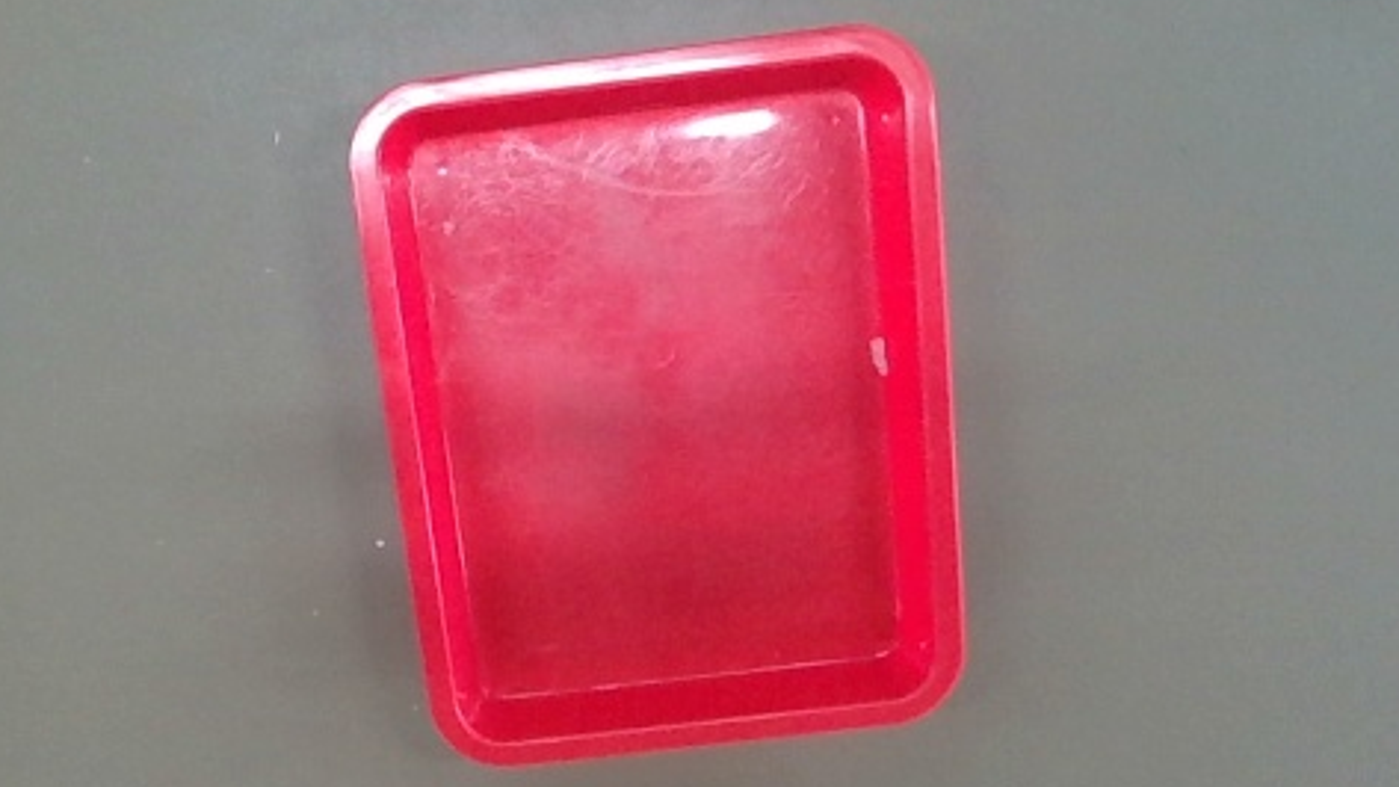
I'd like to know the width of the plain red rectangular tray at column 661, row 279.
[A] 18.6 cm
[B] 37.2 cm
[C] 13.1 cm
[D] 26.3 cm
D
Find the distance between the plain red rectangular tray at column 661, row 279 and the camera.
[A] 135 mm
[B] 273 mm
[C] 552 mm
C
